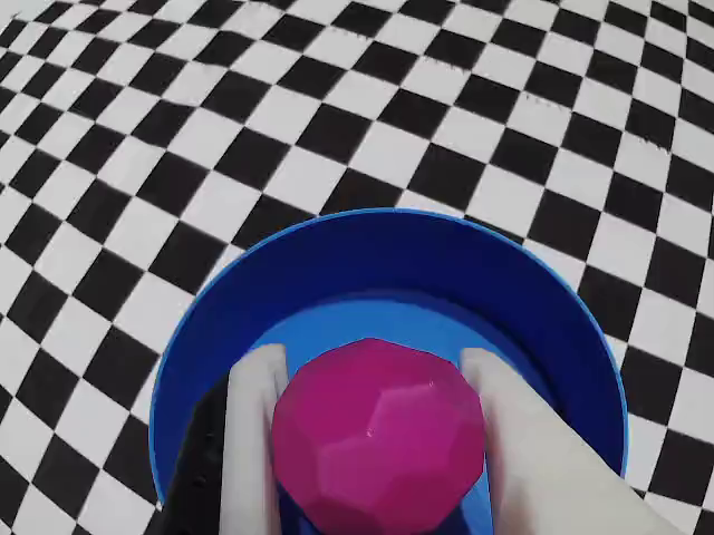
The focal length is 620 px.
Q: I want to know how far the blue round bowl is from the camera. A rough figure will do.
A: about 17 centimeters
